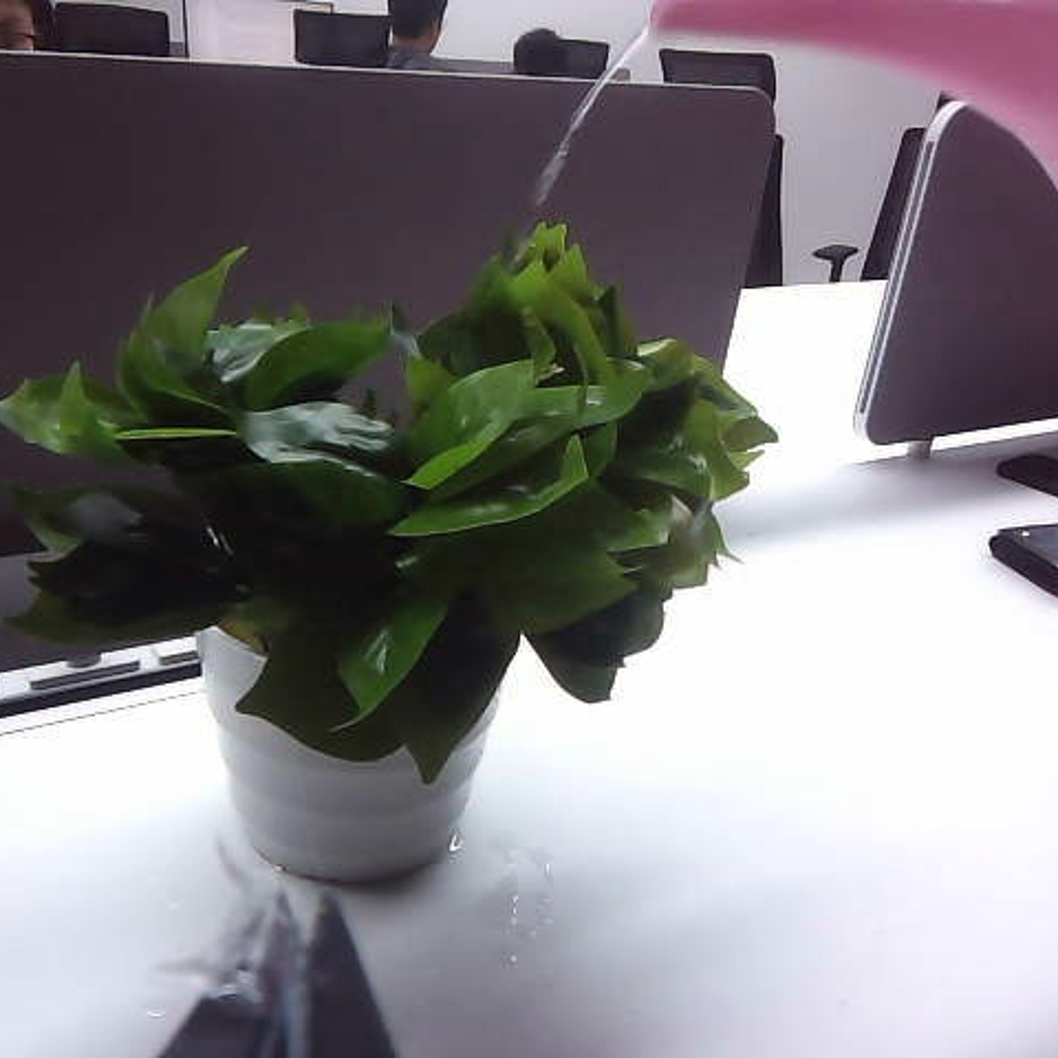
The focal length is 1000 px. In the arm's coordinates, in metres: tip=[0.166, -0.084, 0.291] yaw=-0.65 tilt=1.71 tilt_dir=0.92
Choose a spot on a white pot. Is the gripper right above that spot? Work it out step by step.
White pot: pixel (340, 821)
Spot straight below the gripper: below the picture
Offset right in the picture: about -0.018 m
Offset up in the picture: about 0.298 m
Picture right, in the arm's axes = (cos(yaw), sin(yaw)) = (cos(-0.65), sin(-0.65)) = (0.796, -0.605)
Picture up, in the arm's axes = (-sin(yaw), cos(yaw)) = (0.605, 0.796)
Move = offset right * picture right + offset up * picture up = -0.018 * (0.796, -0.605) + 0.298 * (0.605, 0.796) = (0.166, 0.248) m
Target = tip + move = (0.166, -0.084) + (0.166, 0.248) = (0.332, 0.164) m
Length of the move = sqrt(0.166^2 + 0.248^2) = 0.298 m
Lined up (within 0.02 m)? 0.298 >= 0.02, so no
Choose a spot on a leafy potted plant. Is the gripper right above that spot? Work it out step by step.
Leafy potted plant: pixel (369, 552)
Spot straight below the gripper: below the picture
Offset right in the picture: about -0.002 m
Offset up in the picture: about 0.224 m
Picture right, in the arm's axes = (cos(yaw), sin(yaw)) = (cos(-0.65), sin(-0.65)) = (0.796, -0.605)
Picture up, in the arm's axes = (-sin(yaw), cos(yaw)) = (0.605, 0.796)
Move = offset right * picture right + offset up * picture up = -0.002 * (0.796, -0.605) + 0.224 * (0.605, 0.796) = (0.134, 0.180) m
Target = tip + move = (0.166, -0.084) + (0.134, 0.180) = (0.300, 0.096) m
Length of the move = sqrt(0.134^2 + 0.180^2) = 0.224 m
Lined up (within 0.02 m)? 0.224 >= 0.02, so no
